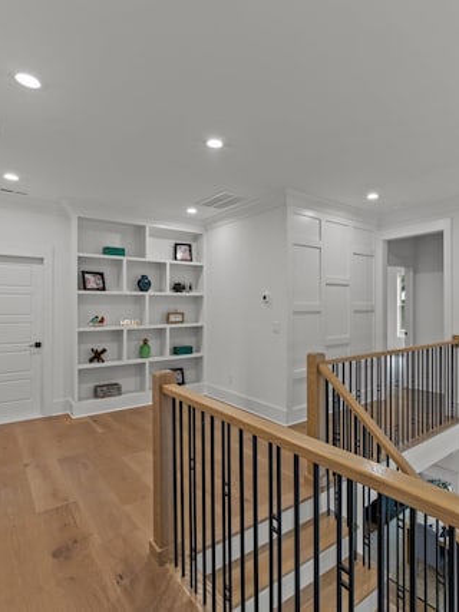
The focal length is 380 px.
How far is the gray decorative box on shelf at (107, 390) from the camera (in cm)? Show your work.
Edge pixels: (93, 392), (122, 388)
Actual span ~ 38.1 cm
Span in pixels = sqrt((122 - 93)**2 + (392 - 388)**2) = 29 px
Distance = focal length * actual span / span in pixels = 380 * 38.1 / 29 = 499.2 cm
